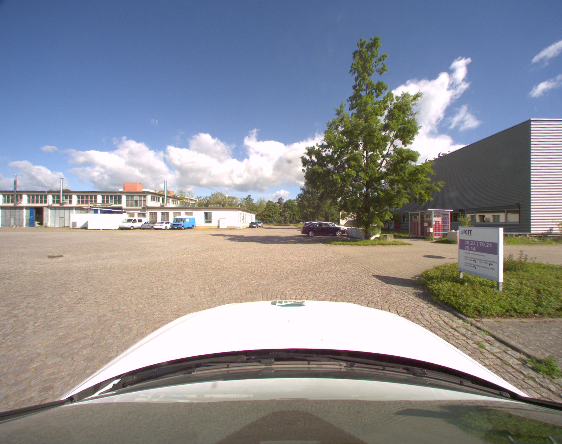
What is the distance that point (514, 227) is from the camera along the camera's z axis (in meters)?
16.2

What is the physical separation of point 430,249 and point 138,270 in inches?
510

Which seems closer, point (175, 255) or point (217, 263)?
point (217, 263)

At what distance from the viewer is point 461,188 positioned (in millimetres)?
21163

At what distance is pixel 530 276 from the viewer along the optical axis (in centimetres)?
463

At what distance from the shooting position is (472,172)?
19.9 metres

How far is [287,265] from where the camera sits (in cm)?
721

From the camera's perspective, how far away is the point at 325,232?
71.4 ft

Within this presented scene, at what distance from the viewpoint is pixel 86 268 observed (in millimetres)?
7030

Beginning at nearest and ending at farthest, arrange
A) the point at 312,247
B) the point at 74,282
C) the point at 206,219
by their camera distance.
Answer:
the point at 74,282 → the point at 312,247 → the point at 206,219

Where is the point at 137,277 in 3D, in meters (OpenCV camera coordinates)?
(-4.09, 1.57, 5.85)

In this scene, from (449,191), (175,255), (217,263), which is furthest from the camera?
(449,191)

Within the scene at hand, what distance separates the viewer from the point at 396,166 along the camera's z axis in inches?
460

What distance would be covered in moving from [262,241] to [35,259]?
11777 millimetres

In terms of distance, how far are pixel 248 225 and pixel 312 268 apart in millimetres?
47764

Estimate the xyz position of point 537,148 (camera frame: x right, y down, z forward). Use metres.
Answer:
(18.24, -5.15, 15.18)

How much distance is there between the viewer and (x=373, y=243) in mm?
12932

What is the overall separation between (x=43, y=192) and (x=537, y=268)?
6730 cm

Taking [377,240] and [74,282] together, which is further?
[377,240]

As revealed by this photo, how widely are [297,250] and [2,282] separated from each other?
398 inches

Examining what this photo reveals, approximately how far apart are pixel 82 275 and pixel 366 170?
1324 centimetres

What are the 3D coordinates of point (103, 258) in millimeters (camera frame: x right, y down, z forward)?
(-7703, 1569, 8932)

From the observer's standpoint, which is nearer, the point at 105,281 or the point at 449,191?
the point at 105,281
